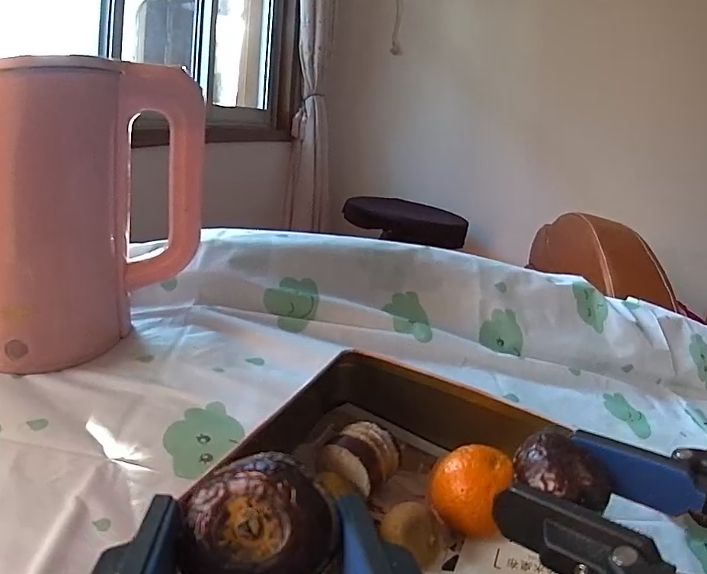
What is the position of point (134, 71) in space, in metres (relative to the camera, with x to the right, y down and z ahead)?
(-0.135, -0.154, 0.267)

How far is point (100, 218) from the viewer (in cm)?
28.0

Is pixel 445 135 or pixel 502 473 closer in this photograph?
pixel 502 473

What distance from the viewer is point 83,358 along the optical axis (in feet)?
0.92

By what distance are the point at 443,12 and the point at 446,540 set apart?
2671 mm

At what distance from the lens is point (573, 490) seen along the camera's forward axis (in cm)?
12.0

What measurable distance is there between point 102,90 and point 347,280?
249mm

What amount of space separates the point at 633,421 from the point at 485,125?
7.522 ft

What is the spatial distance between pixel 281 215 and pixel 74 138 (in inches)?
83.94

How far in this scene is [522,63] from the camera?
2.20m

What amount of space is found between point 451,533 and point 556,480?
9.5 centimetres

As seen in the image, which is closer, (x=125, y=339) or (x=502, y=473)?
(x=502, y=473)

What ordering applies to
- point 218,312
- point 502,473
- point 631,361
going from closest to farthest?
point 502,473, point 218,312, point 631,361

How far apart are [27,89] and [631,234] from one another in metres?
1.67

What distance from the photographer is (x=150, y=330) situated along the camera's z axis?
339 mm

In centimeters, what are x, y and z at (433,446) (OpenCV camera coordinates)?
(4.8, 8.9, 25.5)

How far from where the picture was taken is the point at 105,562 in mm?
71

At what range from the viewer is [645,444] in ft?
1.00

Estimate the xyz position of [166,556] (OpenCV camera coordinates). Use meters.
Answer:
(-0.040, 0.058, 0.083)

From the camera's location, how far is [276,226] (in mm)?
2336

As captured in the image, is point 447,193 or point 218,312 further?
point 447,193

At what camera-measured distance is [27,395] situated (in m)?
0.23

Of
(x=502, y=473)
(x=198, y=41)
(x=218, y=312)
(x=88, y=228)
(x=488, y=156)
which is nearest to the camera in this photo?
(x=502, y=473)
